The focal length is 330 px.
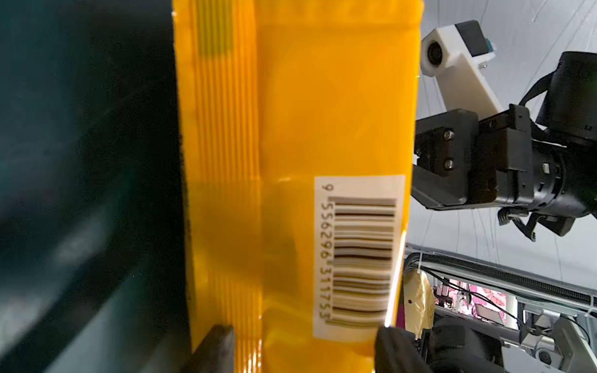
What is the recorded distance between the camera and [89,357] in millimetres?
97

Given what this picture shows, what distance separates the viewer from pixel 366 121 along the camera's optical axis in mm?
79

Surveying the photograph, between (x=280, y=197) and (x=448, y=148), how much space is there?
0.202m

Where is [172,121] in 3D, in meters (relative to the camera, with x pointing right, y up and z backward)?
(-0.041, 0.020, -0.108)

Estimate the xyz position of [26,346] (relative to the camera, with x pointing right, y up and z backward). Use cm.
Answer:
(-6.3, -3.4, -8.1)

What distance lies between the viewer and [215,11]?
0.072 metres

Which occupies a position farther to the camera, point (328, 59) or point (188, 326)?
point (188, 326)

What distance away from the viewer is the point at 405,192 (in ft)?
0.282

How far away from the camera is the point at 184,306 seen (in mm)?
129

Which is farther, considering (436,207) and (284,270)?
(436,207)

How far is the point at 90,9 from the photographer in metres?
0.078

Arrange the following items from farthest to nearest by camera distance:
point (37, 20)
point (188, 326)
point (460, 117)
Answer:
point (460, 117), point (188, 326), point (37, 20)

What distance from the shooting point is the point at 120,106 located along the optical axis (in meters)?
0.090

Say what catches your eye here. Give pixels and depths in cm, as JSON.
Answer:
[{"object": "bag", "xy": [314, 102], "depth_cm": 7.9}]

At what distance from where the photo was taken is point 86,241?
0.089 m

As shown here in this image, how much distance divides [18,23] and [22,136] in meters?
0.021

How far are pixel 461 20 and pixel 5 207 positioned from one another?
46.0cm

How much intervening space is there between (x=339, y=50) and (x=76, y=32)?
0.061m
